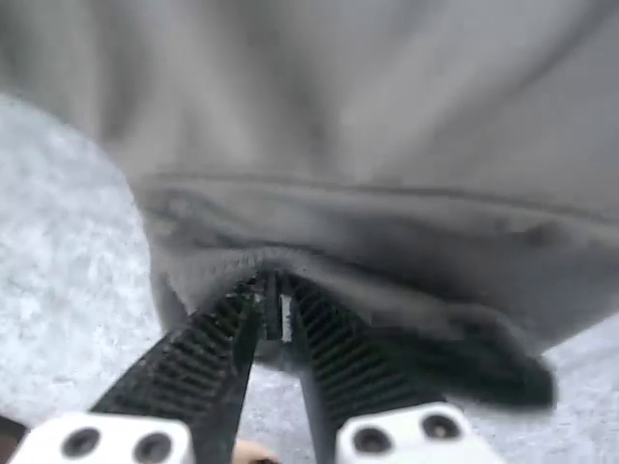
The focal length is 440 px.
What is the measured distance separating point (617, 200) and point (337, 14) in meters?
0.08

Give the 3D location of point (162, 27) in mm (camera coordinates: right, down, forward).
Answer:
(-30, -42, 94)

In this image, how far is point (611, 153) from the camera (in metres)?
0.10

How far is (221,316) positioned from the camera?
10.9 cm

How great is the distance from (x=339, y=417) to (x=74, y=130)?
0.09 metres

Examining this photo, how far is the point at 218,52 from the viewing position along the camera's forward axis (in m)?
0.10

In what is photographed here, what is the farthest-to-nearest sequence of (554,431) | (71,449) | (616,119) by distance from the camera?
1. (554,431)
2. (616,119)
3. (71,449)

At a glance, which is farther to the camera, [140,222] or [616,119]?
[140,222]

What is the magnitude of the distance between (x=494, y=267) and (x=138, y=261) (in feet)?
0.34

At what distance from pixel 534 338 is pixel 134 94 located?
0.418 feet

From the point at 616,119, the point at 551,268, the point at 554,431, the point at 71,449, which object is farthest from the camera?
the point at 554,431

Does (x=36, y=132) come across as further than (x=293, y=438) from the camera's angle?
No

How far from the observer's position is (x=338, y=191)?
111 millimetres

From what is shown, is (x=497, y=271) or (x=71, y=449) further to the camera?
(x=497, y=271)

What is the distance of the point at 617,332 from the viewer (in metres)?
0.14

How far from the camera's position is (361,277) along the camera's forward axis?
0.12m

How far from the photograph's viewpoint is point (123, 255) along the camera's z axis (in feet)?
0.44

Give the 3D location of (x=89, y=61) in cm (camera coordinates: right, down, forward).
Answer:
(-4.8, -3.7, 9.9)

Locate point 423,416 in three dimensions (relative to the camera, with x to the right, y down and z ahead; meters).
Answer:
(0.021, 0.033, 0.078)

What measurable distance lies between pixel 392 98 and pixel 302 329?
0.06 meters

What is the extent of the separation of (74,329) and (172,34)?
111 millimetres

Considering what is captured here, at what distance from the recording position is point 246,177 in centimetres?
11.2

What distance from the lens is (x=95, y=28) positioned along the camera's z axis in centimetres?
9.5
